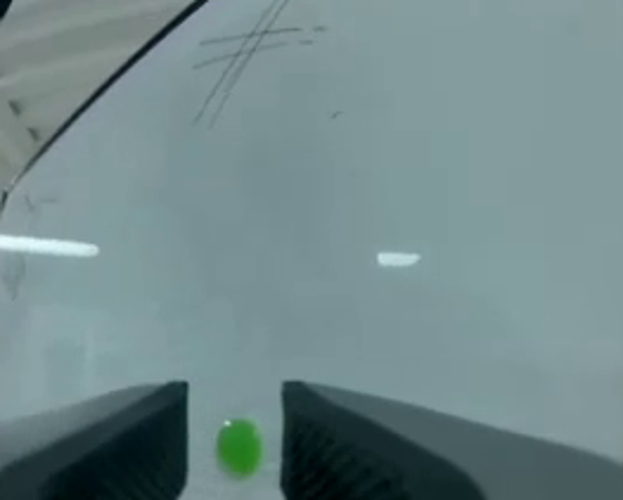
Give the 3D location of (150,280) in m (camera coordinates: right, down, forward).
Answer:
(-0.124, 0.026, 0.262)

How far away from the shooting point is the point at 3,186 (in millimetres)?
1977

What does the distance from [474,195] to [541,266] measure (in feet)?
0.149

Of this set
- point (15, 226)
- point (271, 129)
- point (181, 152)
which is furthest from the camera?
point (15, 226)

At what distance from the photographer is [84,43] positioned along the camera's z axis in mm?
1300

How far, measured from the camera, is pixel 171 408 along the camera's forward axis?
0.097 metres

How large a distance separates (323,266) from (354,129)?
87mm

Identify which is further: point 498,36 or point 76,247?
point 76,247

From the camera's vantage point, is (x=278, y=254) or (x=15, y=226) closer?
(x=278, y=254)

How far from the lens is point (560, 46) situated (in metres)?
0.166

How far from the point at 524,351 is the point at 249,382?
0.457ft

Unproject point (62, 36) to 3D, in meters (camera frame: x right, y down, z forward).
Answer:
(-1.140, -0.991, 1.230)

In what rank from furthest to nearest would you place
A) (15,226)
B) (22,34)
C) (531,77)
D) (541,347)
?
1. (22,34)
2. (15,226)
3. (531,77)
4. (541,347)

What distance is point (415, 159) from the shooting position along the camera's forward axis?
191 millimetres

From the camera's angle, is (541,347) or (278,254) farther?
(278,254)

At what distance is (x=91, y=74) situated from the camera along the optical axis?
1.470 m

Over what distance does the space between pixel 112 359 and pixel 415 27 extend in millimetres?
335

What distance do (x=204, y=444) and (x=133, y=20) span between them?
1.750 meters

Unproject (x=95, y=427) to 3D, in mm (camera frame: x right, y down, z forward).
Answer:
(-48, 43, 70)

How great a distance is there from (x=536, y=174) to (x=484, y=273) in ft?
0.177

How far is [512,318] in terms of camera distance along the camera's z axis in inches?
5.99

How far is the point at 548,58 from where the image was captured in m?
0.168

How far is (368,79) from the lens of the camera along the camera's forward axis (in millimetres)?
219
